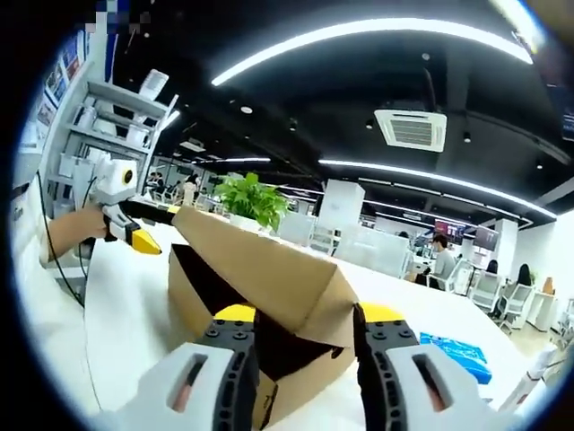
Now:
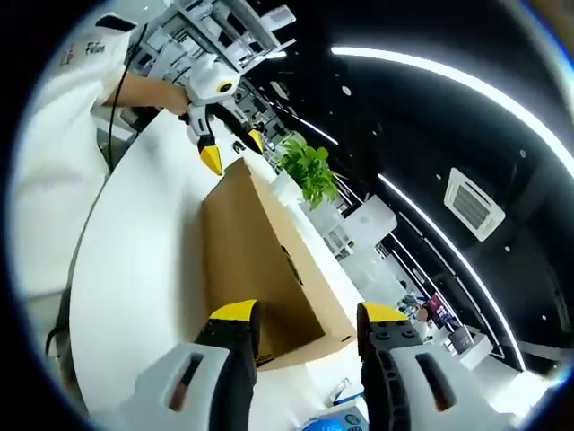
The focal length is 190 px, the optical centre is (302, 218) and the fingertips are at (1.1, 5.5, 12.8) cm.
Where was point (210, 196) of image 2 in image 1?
[170, 280]
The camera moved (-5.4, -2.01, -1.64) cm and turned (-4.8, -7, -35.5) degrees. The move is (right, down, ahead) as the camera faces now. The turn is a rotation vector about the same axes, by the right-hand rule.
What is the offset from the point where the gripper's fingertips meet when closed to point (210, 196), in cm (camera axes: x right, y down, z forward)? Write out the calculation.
In image 1: (170, 280)
Lens distortion: too large to triangulate
Depth by eye: about 29.6 cm
Right of the camera: about -15.9 cm
Down from the camera: about -3.9 cm
From the fingertips = (right, down, depth) - fingertips = (-15.9, -3.9, 29.6) - (1.1, 5.5, 12.8) = (-17.0, -9.4, 16.8) cm
Between the fingers? no
